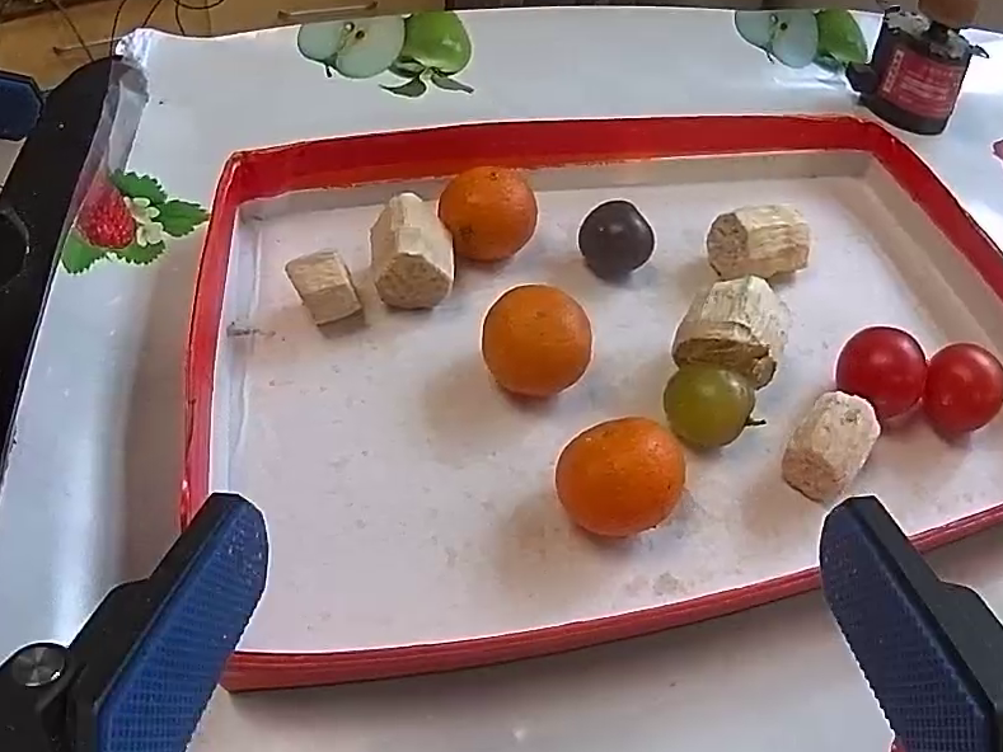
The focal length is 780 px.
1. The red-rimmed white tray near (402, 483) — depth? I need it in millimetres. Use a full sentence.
The estimated depth of the red-rimmed white tray near (402, 483) from the camera is 221 millimetres.
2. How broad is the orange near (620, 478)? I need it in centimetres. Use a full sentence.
Side to side, the width of the orange near (620, 478) is about 3.4 centimetres.
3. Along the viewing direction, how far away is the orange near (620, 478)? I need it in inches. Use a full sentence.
The orange near (620, 478) appears at a camera distance of 7.7 inches.
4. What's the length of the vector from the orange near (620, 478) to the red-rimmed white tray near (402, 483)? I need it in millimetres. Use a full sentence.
The actual distance between the orange near (620, 478) and the red-rimmed white tray near (402, 483) is close to 66 millimetres.
